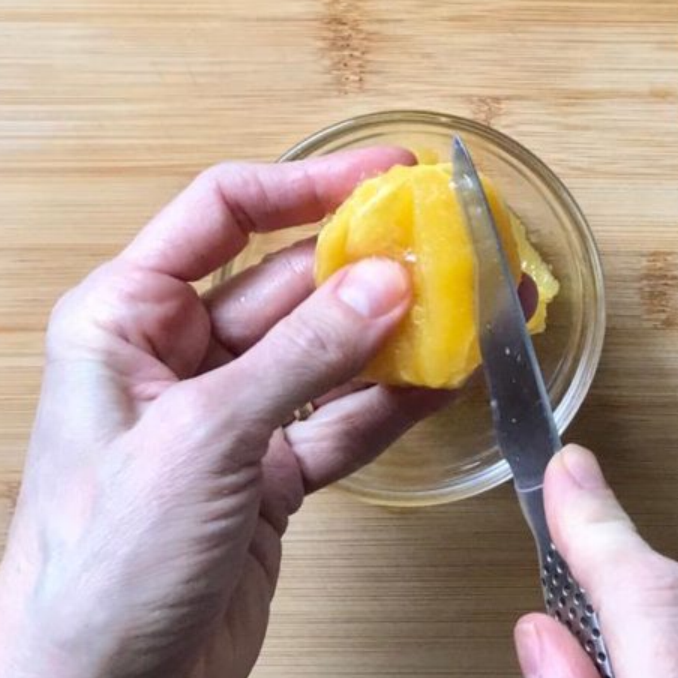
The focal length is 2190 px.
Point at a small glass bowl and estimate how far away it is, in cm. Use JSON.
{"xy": [560, 345], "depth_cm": 61.0}
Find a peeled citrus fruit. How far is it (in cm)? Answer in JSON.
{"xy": [432, 267], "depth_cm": 54.8}
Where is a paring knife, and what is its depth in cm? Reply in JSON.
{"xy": [533, 444], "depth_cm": 54.7}
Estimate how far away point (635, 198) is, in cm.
62.0
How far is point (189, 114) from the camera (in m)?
0.620
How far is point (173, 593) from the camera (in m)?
0.525
